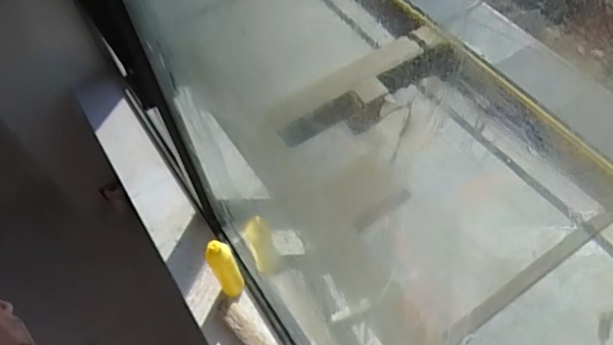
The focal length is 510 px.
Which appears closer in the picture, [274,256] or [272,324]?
[272,324]

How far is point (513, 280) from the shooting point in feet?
4.398

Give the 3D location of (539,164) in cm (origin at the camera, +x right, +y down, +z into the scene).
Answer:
(50.9, -1.8, 111.9)

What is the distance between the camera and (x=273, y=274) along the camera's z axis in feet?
4.900

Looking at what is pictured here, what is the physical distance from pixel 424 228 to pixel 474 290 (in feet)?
0.820

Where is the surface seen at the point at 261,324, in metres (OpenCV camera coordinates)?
(-0.113, 0.384, 1.296)

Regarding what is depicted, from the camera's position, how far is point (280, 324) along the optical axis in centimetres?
130.4

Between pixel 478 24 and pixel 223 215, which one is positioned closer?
pixel 478 24

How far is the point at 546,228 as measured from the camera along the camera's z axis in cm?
124.8

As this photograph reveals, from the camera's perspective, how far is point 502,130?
1.020m

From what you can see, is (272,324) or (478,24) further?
(272,324)

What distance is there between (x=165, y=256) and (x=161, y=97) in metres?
0.640

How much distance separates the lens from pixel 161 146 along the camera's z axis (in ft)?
5.561

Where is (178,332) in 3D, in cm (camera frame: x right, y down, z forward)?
(-65.2, 81.6, 262.1)

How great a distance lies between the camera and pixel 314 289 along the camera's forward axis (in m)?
1.497

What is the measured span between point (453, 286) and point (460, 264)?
3.70 inches

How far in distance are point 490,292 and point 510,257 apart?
139 mm

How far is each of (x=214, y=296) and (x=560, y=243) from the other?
2.929ft

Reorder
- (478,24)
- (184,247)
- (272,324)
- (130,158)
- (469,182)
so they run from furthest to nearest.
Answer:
(130,158) → (184,247) → (272,324) → (469,182) → (478,24)

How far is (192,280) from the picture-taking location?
140.1 centimetres

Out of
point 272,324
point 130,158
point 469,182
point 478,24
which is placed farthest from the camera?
point 130,158

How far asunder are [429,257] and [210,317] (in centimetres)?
60.0

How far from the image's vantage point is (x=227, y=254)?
46.93 inches
